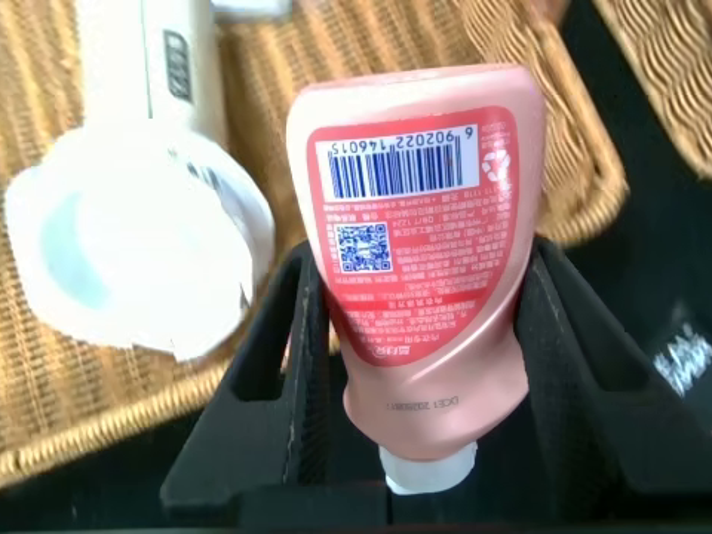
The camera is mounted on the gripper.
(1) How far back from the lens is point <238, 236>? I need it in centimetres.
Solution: Close to 20.1 cm.
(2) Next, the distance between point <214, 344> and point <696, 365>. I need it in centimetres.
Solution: Best guess: 23.2 cm.
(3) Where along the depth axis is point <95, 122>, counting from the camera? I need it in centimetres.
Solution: 21.8 cm from the camera.
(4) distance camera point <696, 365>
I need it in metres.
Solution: It's roughly 0.223 m from the lens.
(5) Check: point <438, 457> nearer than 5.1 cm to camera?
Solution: No.
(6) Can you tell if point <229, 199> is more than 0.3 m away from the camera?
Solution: No.
